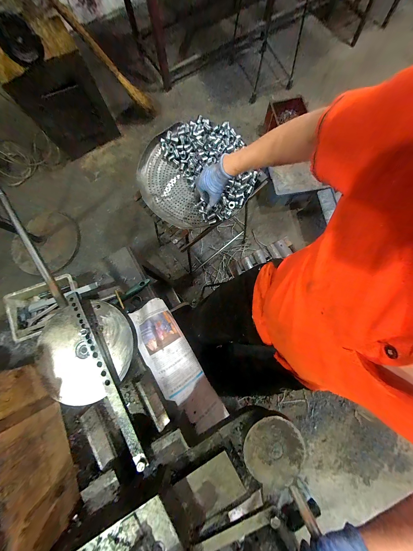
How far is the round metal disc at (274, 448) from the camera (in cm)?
30.3
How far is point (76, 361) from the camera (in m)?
0.353
